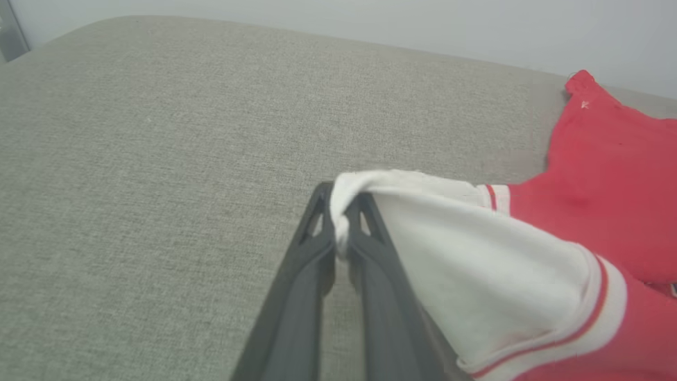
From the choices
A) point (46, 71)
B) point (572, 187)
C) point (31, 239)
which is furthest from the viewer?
point (46, 71)

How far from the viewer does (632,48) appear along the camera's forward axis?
541mm

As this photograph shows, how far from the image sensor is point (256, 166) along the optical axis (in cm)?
22.5

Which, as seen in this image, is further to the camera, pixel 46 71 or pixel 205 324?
pixel 46 71

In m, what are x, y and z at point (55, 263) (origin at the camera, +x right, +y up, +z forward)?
(-0.140, -0.036, 0.172)

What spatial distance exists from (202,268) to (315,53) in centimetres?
27.0

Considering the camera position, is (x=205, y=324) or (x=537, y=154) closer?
(x=205, y=324)

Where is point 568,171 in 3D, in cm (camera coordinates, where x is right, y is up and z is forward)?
(16.8, 1.4, 23.8)

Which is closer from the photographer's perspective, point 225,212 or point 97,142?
point 225,212

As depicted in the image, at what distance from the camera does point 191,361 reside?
5.99 inches

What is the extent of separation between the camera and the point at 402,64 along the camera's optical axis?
37.3 centimetres

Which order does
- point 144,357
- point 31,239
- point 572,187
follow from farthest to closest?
point 572,187 → point 31,239 → point 144,357

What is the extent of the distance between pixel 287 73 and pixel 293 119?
0.08 meters

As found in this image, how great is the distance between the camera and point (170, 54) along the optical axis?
33.1 cm

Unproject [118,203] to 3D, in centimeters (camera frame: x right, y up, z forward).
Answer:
(-12.5, -0.7, 19.8)

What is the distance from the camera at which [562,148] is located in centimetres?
26.6

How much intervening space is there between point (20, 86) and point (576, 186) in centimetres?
44.3

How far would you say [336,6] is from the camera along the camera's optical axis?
1.837 feet

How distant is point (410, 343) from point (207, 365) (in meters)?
0.12

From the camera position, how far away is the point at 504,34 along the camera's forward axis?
555mm

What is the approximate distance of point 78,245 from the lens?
0.18 meters

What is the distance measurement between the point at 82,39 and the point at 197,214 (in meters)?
0.31

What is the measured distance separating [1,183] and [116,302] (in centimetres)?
11.9
